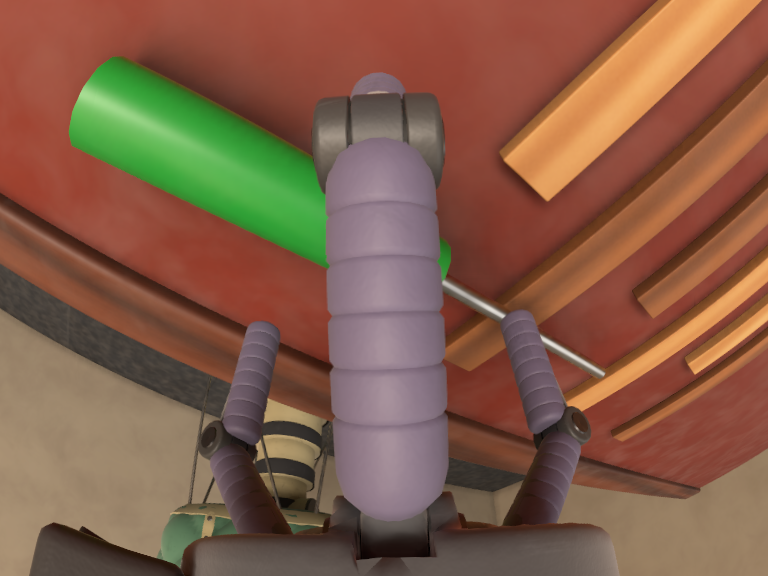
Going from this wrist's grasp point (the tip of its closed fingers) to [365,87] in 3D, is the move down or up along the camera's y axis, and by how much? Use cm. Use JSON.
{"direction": "up", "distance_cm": 3.5}

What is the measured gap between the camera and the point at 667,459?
42.8 centimetres

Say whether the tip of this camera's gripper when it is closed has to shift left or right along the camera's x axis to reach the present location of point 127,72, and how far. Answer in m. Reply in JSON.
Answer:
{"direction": "left", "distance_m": 0.081}

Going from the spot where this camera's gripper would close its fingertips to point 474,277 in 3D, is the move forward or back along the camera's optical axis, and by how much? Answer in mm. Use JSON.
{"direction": "forward", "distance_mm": 51}

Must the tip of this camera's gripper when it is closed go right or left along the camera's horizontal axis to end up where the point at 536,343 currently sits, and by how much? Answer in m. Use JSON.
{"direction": "right", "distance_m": 0.054}

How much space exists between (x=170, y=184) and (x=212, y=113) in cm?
2.6

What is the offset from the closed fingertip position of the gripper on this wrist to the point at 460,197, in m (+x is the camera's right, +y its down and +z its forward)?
(0.030, -0.029, 0.021)

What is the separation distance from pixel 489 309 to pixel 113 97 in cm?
16.3

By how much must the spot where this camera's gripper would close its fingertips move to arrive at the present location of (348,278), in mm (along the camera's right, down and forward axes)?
(-5, 6, -91)

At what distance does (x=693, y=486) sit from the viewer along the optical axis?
2.091ft

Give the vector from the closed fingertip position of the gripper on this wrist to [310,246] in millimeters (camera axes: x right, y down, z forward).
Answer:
(-25, -7, -5)

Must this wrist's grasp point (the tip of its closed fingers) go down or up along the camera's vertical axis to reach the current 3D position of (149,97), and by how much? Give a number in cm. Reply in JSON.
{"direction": "up", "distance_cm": 5.1}

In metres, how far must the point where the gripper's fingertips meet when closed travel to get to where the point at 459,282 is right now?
0.04

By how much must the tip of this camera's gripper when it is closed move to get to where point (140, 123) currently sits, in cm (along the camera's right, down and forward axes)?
(-7.4, -4.2, -3.7)

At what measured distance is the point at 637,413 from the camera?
0.991 feet

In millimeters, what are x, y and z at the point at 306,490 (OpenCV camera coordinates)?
(-152, 397, 696)

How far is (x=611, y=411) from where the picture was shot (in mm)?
292

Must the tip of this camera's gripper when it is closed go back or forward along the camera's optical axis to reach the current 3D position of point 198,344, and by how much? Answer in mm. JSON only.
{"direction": "forward", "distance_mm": 69}

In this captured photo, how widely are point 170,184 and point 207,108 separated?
0.087 ft

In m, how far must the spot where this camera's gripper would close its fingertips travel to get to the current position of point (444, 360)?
0.11
